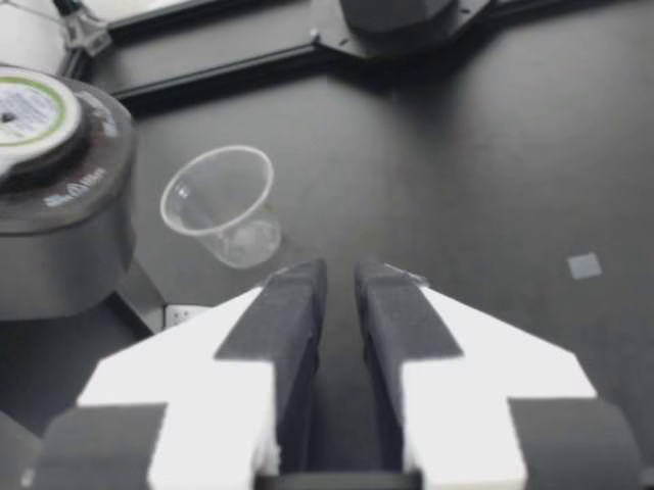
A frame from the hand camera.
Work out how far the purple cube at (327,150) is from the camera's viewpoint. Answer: The camera can't see the purple cube from here.
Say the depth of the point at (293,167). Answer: 61.0 centimetres
